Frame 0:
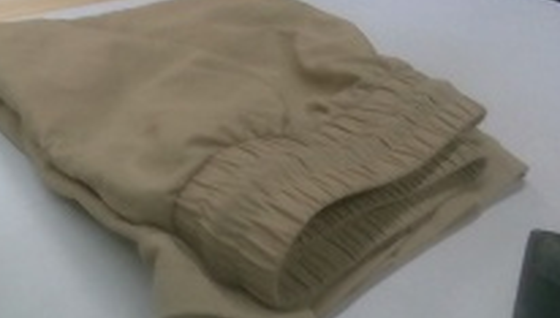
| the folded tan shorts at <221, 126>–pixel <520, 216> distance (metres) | 0.16 |
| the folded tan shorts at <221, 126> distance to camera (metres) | 0.23 |
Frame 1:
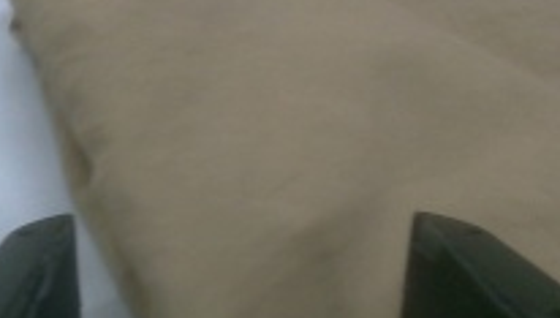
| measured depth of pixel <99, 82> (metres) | 0.10 |
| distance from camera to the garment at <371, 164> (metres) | 0.11 |
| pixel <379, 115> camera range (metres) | 0.14 |
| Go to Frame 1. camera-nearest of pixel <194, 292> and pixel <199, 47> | pixel <194, 292> |
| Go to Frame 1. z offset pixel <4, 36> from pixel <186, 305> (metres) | 0.07 |
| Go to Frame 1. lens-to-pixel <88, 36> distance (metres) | 0.11 |
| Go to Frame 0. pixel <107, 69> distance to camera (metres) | 0.31 |
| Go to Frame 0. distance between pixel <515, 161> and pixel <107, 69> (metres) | 0.22 |
